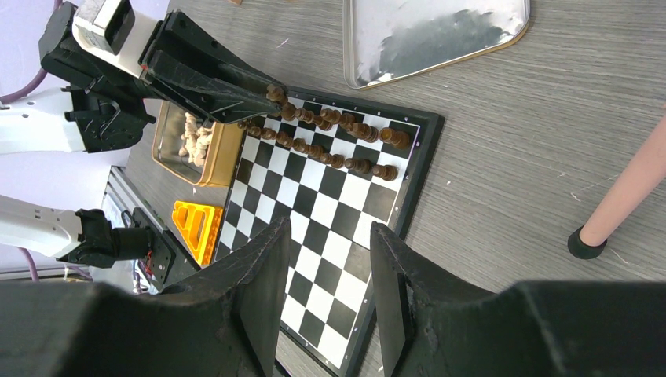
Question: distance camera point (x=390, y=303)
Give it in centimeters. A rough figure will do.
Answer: 9 centimeters

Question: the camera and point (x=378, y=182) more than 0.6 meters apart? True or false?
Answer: False

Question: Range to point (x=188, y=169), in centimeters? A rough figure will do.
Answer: 55 centimeters

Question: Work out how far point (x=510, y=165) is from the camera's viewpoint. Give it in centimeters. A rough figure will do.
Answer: 28 centimeters

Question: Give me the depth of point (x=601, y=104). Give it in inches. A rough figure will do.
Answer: 9 inches

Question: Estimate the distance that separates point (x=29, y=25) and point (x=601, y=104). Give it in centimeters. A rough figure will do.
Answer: 91 centimeters

